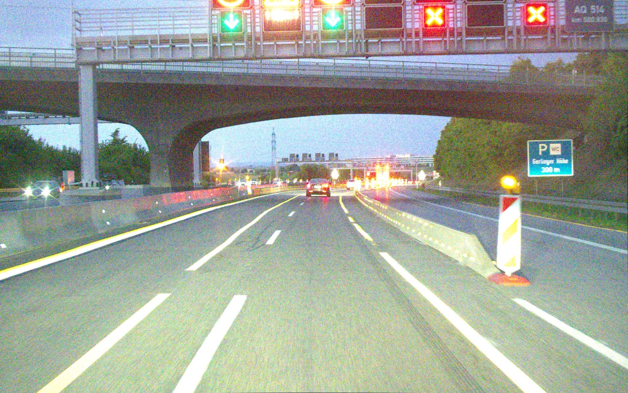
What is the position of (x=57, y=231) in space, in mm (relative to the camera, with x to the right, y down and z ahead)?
(-5630, 848, 24783)

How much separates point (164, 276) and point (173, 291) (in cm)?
237

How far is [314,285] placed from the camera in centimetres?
1622

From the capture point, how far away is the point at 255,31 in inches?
1565

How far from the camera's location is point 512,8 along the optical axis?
129 feet

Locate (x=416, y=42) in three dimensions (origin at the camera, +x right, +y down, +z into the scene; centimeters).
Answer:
(375, -531, 4002)

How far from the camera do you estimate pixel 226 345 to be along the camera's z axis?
407 inches

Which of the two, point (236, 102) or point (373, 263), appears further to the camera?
point (236, 102)

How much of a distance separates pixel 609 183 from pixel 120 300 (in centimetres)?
4907

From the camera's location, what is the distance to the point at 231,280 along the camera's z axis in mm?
16855

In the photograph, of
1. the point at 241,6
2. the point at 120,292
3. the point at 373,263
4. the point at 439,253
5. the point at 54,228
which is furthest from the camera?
the point at 241,6

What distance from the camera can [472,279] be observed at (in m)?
17.1

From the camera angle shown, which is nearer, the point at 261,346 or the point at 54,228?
the point at 261,346

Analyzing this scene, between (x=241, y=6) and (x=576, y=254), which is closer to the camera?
(x=576, y=254)

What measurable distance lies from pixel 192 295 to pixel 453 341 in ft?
15.8

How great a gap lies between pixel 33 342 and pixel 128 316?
2.08 m

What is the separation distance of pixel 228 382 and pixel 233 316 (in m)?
4.05

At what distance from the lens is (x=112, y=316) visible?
1244cm

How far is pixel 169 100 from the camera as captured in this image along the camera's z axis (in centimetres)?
6661

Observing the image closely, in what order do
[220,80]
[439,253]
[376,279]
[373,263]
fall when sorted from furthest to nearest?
[220,80] → [439,253] → [373,263] → [376,279]

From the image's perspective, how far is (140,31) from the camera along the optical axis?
135 feet

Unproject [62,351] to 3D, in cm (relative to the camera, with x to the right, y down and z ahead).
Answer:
(-225, 142, 1010)

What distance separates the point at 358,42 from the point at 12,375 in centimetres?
3222
